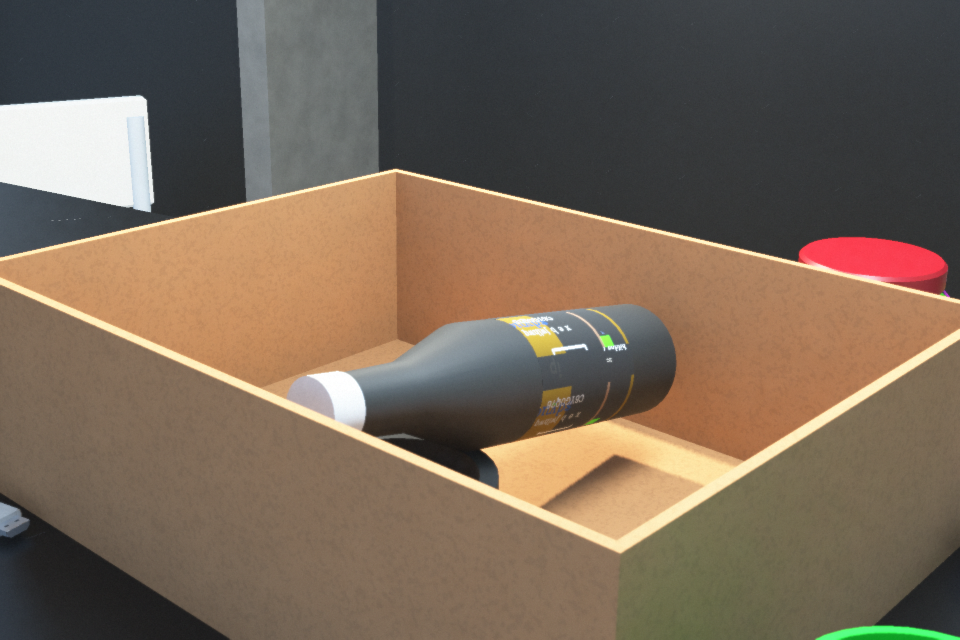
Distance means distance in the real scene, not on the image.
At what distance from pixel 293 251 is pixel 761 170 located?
2808mm

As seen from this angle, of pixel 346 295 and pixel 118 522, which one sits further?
pixel 346 295

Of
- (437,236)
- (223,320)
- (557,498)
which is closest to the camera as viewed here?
(557,498)

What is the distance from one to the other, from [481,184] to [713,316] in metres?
2.998

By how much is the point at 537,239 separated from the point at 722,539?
0.361 metres

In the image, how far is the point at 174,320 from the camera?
72.3cm

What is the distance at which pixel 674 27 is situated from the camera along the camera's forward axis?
336.4 centimetres

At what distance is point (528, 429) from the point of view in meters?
0.591

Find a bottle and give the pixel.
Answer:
(505, 378)

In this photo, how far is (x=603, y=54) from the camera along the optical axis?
135.40 inches

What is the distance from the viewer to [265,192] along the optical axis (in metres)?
2.512

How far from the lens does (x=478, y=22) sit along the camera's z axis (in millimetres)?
3507

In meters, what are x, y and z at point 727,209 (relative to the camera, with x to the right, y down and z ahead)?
(0.680, -0.303, 3.482)

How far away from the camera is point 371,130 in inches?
108.19

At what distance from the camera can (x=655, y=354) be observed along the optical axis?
25.86 inches

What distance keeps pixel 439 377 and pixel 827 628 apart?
0.191 m

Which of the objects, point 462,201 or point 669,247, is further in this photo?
point 462,201

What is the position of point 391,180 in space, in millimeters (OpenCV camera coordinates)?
(-58, -91, 827)
